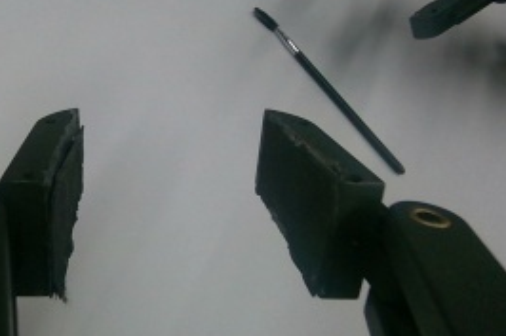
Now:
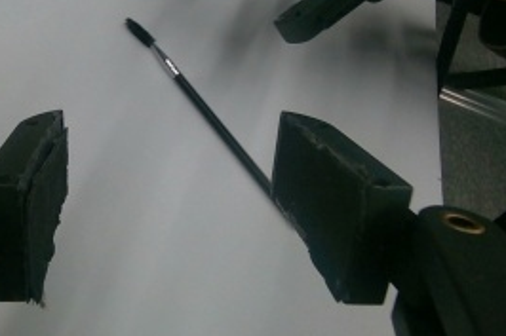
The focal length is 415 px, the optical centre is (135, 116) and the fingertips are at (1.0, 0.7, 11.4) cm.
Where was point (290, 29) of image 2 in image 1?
[422, 24]
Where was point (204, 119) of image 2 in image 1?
[326, 95]
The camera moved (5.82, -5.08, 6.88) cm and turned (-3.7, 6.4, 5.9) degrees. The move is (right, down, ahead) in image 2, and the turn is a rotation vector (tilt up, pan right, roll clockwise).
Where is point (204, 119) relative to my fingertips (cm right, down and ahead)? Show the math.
In image 1: (326, 95)
Lens distortion: small
Without the rotation = (326, 95) rotated by (3.7, -6.4, -5.9) degrees = (269, 53)
Parallax in y = 53 - 119 = -66 px
Pixels from centre = 53 - 116 = -63 px
Depth = (focal length * move down - pixels from centre * move ahead) / parallax = (415 * (-5.08) - (-63) * 6.88) / (-66) = (-2108.2 - (-433.44)) / (-66) = -1674.76 / (-66) = 25.4 cm
Right of the camera = (x - centre x) * depth / focal length = (204 - 135) * 25.4 / 415 = 4.2 cm
Down from the camera = (y - centre y) * depth / focal length = (119 - 116) * 25.4 / 415 = 0.2 cm
Offset = (right, down, depth) - fingertips = (4.2, 0.2, 25.4) - (1.0, 0.7, 11.4) = (3.2, -0.5, 14.0) cm
Would the fingertips close on that exact spot? no
